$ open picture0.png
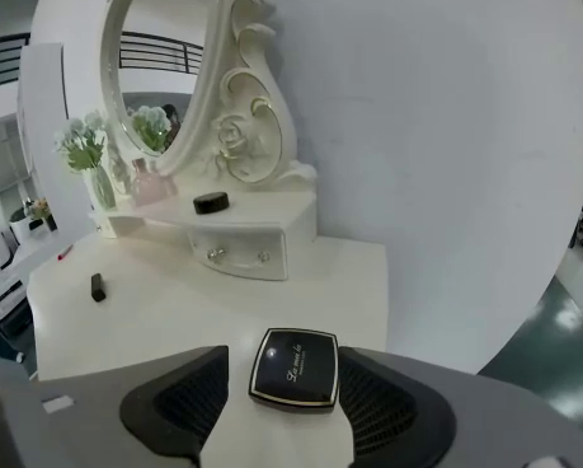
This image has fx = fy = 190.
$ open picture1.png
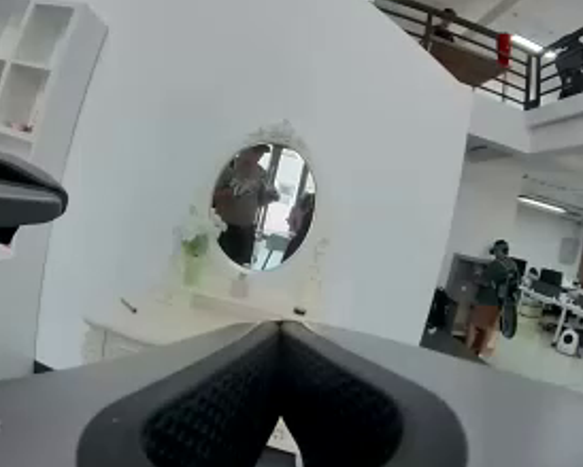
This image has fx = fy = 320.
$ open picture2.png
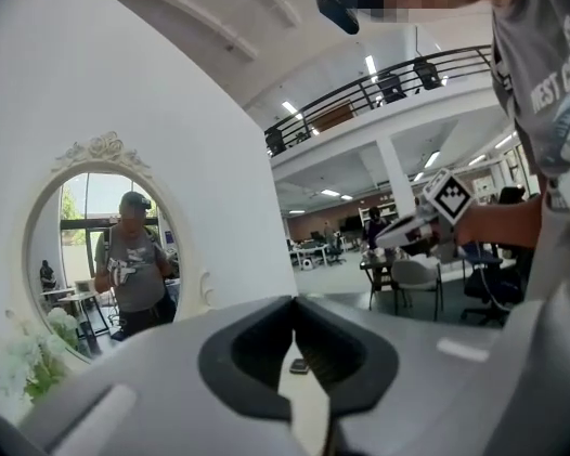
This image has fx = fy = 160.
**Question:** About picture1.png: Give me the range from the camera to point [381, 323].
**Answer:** ~1574 mm

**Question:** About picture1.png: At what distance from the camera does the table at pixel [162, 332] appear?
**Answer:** ~1090 mm

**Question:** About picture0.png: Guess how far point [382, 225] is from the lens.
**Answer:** ~325 mm

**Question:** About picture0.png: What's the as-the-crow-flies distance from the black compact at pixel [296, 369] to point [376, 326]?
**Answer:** ~102 mm

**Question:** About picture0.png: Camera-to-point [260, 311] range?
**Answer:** ~216 mm

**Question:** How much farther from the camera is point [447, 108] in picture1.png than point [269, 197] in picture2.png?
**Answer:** 415 mm

